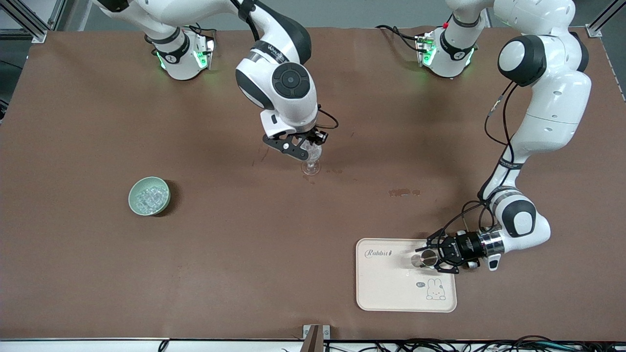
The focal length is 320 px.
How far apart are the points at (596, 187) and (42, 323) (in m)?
1.847
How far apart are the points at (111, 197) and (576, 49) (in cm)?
142.5
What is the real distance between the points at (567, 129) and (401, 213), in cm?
50.6
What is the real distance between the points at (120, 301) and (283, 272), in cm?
51.4
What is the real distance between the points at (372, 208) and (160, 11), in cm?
81.0
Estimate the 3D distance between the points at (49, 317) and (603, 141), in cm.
195.4
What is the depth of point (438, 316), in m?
0.969
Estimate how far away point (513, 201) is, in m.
0.847
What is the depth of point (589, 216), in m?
1.069
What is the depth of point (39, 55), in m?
1.353
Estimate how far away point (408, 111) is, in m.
1.221
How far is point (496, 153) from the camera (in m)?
1.162
